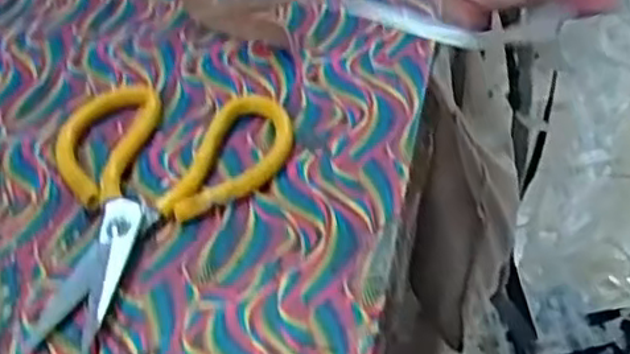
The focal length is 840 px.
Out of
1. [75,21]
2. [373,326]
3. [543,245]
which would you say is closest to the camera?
[373,326]

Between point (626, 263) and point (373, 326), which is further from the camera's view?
point (626, 263)

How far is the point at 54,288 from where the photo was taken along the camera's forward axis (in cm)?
40.9

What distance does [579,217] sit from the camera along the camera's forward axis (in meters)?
1.346

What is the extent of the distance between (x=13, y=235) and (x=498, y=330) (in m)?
0.876

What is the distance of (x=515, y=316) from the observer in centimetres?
118.9

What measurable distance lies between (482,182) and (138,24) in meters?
0.269

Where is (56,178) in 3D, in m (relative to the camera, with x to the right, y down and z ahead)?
(-0.144, 0.001, 0.472)

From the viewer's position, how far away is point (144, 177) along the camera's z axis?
466 mm

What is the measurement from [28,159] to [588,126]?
120.3 cm

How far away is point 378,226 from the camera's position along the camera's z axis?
1.377 feet

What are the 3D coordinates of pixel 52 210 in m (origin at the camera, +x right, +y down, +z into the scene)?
(-0.141, 0.018, 0.454)

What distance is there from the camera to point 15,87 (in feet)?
1.796

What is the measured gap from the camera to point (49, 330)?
1.273 feet

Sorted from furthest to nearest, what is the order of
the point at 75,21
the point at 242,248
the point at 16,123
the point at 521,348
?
1. the point at 521,348
2. the point at 75,21
3. the point at 16,123
4. the point at 242,248

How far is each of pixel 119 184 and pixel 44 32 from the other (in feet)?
0.659

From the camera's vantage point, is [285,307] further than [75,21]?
No

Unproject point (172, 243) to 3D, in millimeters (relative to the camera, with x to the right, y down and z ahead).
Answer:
(-72, 34, 425)

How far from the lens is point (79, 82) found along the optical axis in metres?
0.546

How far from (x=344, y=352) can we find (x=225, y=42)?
0.852 feet

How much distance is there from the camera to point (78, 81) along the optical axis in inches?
21.50

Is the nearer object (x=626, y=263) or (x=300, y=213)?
(x=300, y=213)
